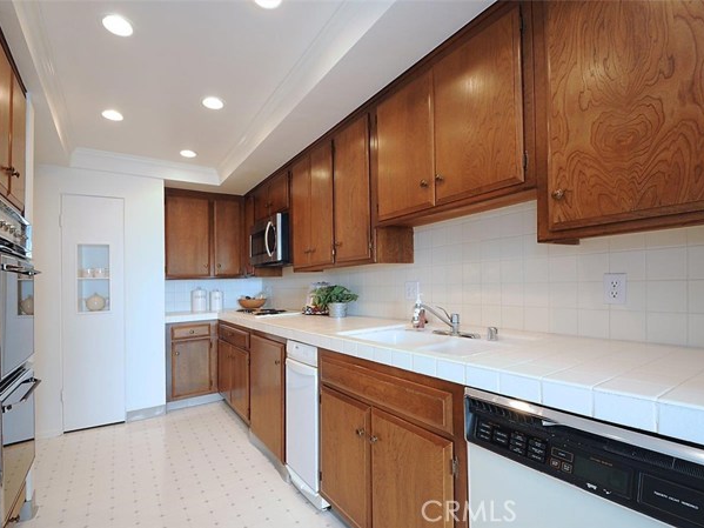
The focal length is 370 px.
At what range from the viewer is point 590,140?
1.13 m

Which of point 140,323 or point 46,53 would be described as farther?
point 140,323

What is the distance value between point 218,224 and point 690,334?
3973mm

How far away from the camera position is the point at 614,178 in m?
1.08

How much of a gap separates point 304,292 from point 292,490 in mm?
1766

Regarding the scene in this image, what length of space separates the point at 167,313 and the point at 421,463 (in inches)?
133

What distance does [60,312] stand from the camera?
10.1ft

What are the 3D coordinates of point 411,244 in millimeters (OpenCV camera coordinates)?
(371, -123, 2297)

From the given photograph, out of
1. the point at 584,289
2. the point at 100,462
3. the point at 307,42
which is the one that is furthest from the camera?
the point at 100,462

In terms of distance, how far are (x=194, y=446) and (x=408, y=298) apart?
1.95 metres

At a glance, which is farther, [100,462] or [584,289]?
[100,462]

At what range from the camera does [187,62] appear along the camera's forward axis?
1.94 meters

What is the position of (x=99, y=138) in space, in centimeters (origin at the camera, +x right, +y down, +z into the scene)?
(-195, -97, 292)

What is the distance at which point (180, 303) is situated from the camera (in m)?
4.21

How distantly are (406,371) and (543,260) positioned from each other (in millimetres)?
798

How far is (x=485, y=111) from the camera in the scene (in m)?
1.45

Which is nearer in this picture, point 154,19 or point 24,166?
point 154,19

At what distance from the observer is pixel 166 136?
2891 mm

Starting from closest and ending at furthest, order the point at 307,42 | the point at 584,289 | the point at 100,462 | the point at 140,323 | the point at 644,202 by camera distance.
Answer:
the point at 644,202 < the point at 584,289 < the point at 307,42 < the point at 100,462 < the point at 140,323

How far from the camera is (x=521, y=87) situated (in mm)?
1329

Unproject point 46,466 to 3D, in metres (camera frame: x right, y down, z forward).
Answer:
(-2.04, 1.35, 2.52)

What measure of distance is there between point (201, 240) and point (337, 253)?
2.21 metres

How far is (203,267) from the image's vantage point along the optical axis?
13.3 feet
